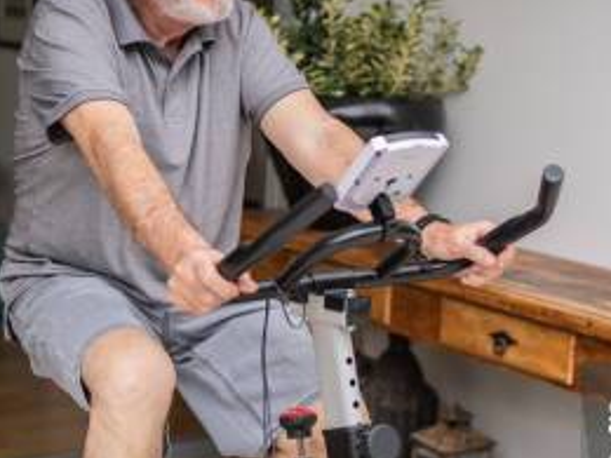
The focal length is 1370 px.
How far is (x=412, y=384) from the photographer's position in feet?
10.8

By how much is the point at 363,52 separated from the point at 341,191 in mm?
1622

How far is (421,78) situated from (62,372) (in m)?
1.46

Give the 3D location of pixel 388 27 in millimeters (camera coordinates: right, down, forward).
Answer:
(196, -473, 3213)

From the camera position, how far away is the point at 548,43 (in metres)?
3.13

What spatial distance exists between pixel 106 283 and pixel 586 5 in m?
1.34

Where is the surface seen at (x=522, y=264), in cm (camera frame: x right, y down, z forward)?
(48, 8, 299)

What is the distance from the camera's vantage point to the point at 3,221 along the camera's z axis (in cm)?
621

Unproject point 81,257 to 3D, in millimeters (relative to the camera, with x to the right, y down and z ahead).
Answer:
(-367, 47, 2306)

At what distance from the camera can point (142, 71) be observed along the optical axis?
2264mm

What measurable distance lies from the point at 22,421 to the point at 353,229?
2.73m

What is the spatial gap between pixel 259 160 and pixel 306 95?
350 centimetres

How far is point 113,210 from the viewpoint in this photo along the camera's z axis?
2.18 meters

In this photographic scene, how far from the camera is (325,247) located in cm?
167

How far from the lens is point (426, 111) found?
322cm

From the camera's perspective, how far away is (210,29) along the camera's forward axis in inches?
91.3

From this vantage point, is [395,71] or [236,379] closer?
[236,379]

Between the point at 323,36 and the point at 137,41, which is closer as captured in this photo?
the point at 137,41

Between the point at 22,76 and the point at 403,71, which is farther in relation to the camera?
the point at 403,71

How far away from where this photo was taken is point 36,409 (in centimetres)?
432

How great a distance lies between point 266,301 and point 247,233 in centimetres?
110
